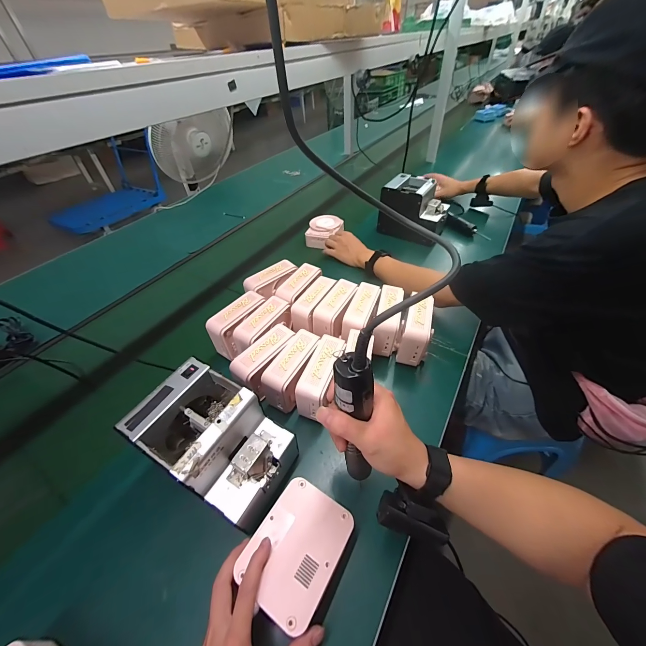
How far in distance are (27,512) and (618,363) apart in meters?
1.04

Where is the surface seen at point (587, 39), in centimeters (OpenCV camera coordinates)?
(35.3, -37.9, 37.8)

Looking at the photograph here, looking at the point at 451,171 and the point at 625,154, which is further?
the point at 451,171

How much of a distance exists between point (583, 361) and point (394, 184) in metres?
0.64

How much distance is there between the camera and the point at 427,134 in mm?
1302

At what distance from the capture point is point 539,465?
99.5 cm

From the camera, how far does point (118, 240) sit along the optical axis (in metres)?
0.96

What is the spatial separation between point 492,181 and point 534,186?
0.12m

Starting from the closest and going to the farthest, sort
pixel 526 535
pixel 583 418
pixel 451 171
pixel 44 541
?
pixel 526 535 → pixel 44 541 → pixel 583 418 → pixel 451 171

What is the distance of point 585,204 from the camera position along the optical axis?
0.49 m

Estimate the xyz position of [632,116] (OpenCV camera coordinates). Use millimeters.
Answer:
(414, -276, 379)

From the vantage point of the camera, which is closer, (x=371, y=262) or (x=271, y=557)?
(x=271, y=557)

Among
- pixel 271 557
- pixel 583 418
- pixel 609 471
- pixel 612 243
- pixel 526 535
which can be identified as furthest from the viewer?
pixel 609 471

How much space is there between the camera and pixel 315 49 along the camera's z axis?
54.9 centimetres

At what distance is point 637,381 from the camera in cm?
52.1

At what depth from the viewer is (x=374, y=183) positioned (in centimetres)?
126.7

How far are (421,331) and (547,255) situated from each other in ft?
0.71

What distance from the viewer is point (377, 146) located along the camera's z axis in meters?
1.52

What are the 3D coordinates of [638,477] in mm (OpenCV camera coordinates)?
(1122, 549, 1006)

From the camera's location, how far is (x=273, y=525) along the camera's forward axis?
347 mm

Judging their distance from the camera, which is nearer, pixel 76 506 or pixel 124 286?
pixel 76 506

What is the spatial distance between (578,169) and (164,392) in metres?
0.72

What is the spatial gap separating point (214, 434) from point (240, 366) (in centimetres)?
14.0
